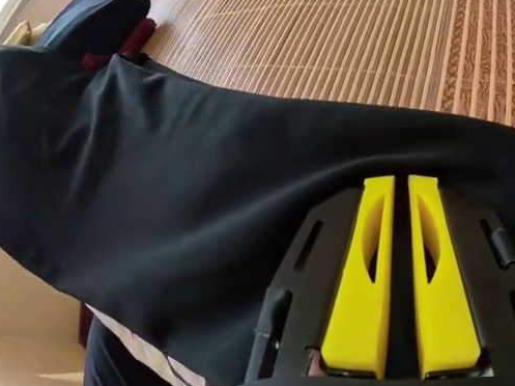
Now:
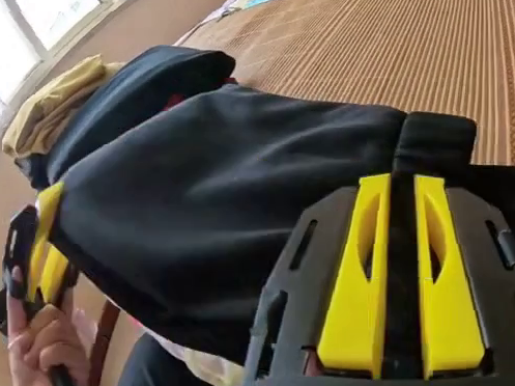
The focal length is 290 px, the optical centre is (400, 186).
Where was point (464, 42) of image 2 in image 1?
out of view
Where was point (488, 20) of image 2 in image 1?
out of view
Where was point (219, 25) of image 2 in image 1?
out of view
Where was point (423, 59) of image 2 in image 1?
out of view
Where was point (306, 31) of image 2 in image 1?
out of view
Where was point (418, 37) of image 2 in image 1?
out of view
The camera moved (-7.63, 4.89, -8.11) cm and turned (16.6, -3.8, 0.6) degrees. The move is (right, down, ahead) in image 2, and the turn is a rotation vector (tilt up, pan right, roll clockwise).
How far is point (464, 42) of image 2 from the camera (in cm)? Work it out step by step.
Match in image 1: out of view, so can't triangulate
Depth by eye ~ 47.8 cm
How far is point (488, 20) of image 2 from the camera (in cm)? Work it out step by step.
Match in image 1: out of view, so can't triangulate
Depth by eye ~ 51.3 cm
